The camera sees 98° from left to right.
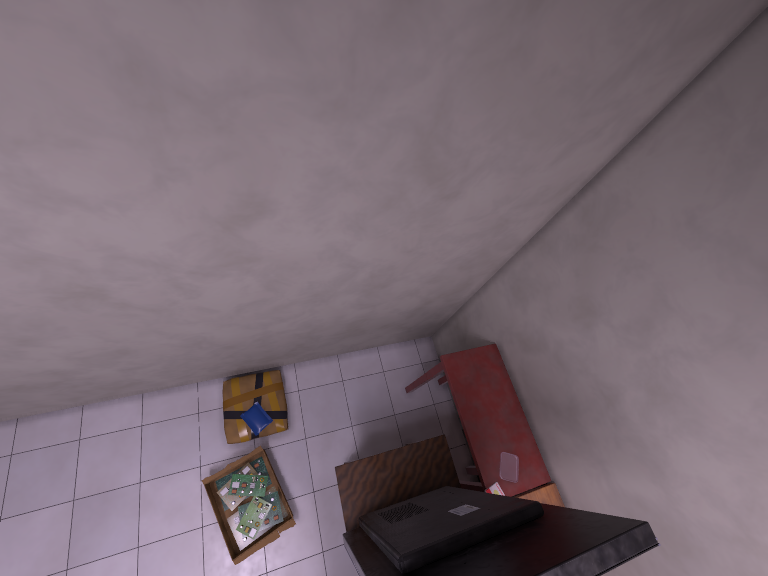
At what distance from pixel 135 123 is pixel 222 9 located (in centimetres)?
25.5

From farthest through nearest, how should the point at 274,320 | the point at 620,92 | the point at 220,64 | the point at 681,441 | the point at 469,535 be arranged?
the point at 274,320 > the point at 681,441 > the point at 469,535 > the point at 620,92 > the point at 220,64

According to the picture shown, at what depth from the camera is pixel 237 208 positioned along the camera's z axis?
0.831m

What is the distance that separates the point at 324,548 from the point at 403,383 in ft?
3.334

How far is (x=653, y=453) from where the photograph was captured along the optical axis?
3.471 ft

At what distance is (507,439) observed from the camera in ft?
5.071

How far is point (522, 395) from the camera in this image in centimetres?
162.4

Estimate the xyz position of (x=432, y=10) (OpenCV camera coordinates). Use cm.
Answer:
(7.9, -45.0, 54.6)

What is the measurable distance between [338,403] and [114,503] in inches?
48.65

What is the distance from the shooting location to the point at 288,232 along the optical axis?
96.9 centimetres

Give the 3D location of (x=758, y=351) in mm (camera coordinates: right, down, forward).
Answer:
(878, 149, 789)

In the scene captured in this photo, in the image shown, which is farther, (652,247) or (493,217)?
(493,217)

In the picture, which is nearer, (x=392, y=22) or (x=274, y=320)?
(x=392, y=22)

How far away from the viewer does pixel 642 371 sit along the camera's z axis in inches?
41.55

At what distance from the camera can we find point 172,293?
109.9cm

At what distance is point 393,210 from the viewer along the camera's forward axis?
1003 mm

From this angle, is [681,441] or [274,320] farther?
[274,320]

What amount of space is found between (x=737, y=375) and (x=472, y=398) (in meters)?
0.942

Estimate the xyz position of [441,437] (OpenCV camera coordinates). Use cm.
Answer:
(28.7, 74.7, 168.2)

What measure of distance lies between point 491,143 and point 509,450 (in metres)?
1.324

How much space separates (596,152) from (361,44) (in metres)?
0.802

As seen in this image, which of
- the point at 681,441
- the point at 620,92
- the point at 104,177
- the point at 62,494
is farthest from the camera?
the point at 62,494

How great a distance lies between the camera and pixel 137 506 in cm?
174.8
